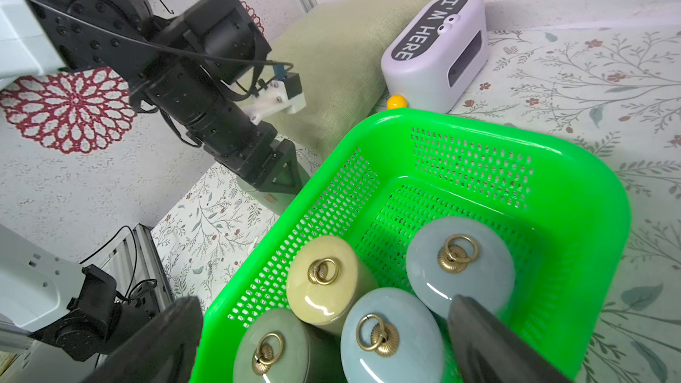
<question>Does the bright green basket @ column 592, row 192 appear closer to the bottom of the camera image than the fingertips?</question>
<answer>No.</answer>
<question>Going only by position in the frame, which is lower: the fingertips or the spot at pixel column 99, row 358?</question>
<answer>The spot at pixel column 99, row 358.</answer>
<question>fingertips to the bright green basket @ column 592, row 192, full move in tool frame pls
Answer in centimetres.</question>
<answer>right 20.5, down 2.5, forward 11.4</answer>
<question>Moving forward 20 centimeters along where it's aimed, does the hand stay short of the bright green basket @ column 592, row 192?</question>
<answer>No.</answer>
